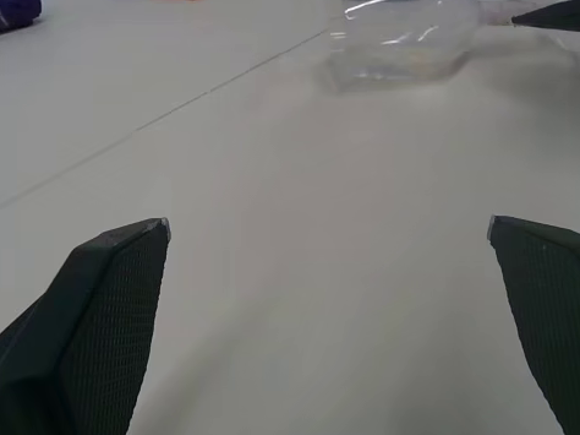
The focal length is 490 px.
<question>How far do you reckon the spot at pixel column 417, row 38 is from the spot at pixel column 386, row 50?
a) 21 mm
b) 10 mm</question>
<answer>a</answer>
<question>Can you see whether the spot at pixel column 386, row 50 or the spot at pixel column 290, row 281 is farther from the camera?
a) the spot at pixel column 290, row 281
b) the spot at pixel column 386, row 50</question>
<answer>b</answer>
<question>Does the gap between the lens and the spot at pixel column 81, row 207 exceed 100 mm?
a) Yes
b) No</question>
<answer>a</answer>
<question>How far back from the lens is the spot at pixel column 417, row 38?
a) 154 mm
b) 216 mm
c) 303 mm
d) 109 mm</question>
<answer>c</answer>
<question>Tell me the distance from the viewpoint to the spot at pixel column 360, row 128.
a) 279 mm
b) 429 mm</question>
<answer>a</answer>
